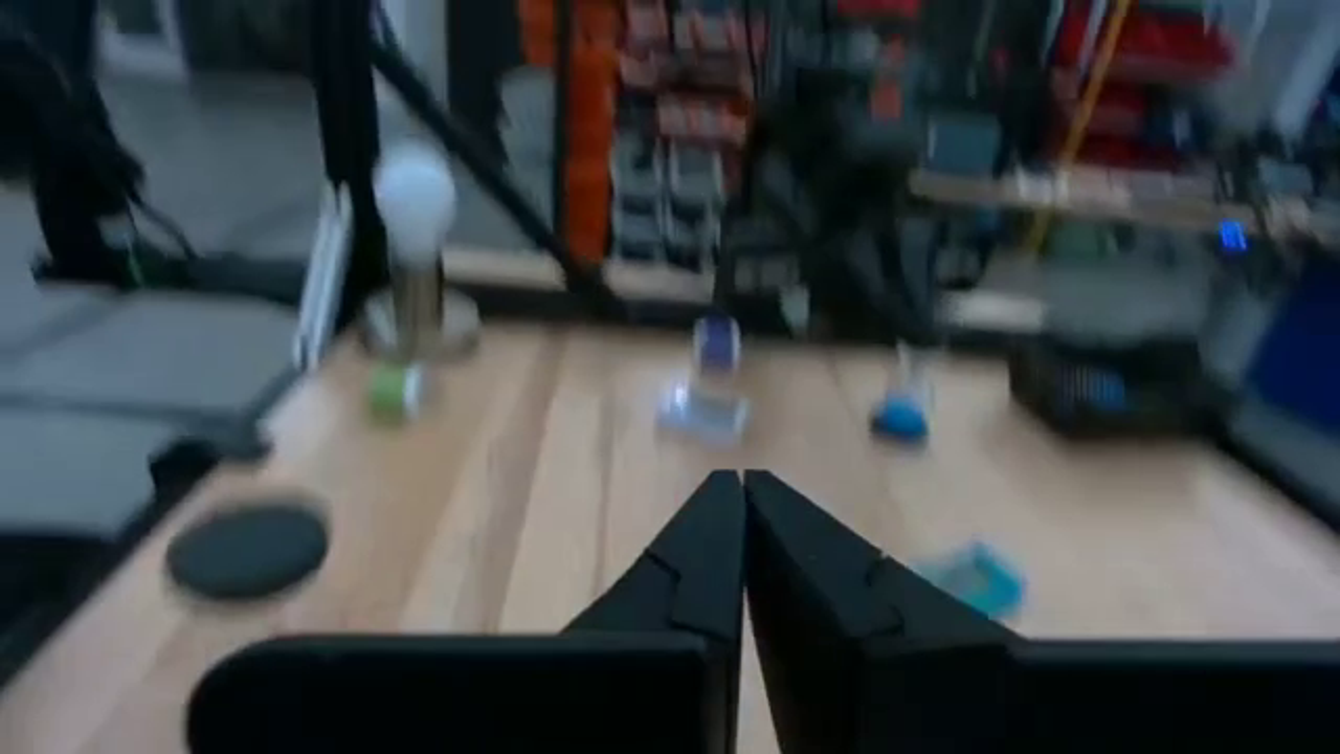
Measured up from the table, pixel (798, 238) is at 15cm.
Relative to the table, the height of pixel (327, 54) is 21cm.
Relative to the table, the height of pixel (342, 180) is 12cm.
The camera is 26cm above the table.
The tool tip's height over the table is 19cm.
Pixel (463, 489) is 0cm above the table.
